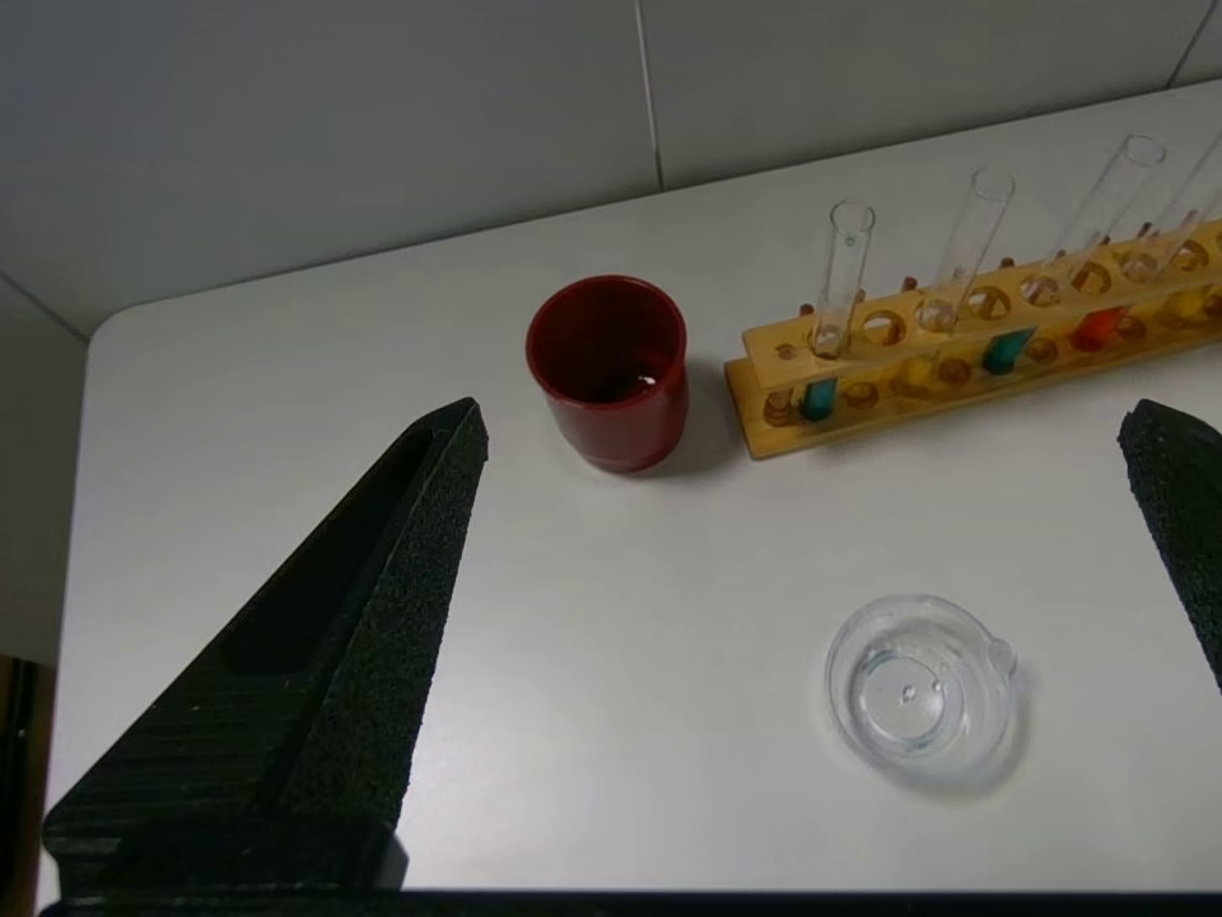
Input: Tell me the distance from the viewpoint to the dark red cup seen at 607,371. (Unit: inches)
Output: 19.5
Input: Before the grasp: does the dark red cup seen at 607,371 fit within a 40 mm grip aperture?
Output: nope
